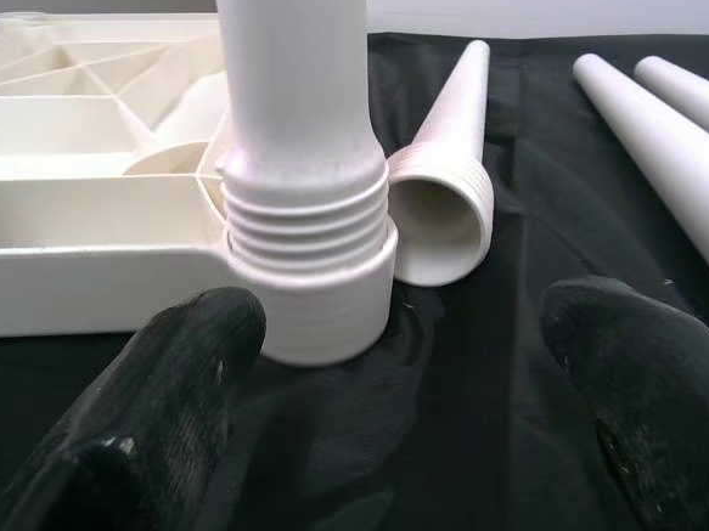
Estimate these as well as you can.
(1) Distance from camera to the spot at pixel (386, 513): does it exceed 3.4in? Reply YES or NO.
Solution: YES
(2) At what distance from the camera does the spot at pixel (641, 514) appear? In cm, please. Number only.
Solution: 7.4
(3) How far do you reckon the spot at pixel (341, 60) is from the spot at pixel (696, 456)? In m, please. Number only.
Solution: 0.101
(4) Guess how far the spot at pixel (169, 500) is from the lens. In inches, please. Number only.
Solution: 2.5
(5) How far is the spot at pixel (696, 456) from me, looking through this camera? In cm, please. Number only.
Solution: 6.0
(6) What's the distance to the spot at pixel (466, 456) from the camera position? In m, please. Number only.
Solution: 0.130
